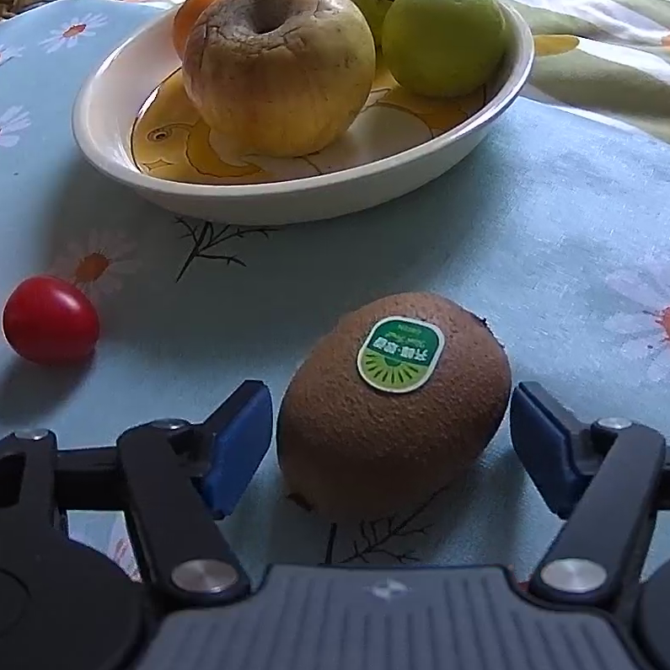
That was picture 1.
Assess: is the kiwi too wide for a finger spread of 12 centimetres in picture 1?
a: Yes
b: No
b
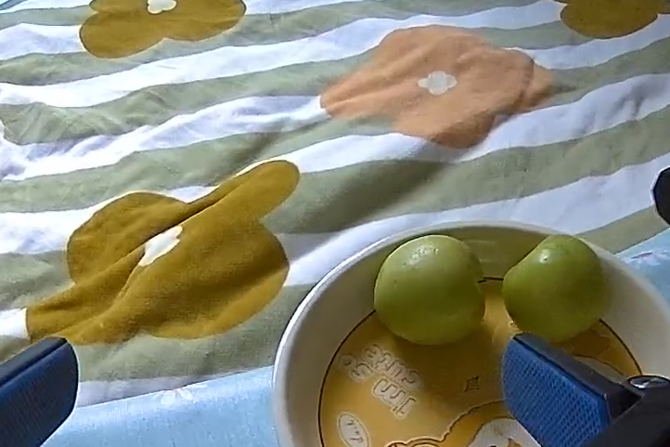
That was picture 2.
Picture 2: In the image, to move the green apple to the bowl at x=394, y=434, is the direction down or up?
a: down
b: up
a
